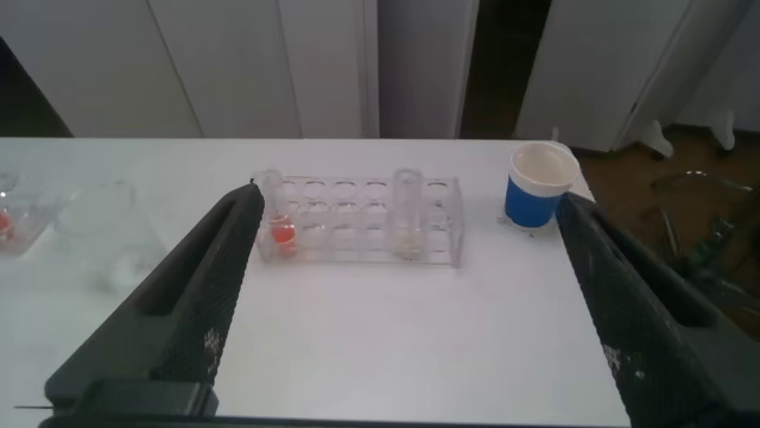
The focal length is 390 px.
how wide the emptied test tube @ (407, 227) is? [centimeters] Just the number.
3.5
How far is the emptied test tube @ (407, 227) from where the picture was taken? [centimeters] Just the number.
43.0
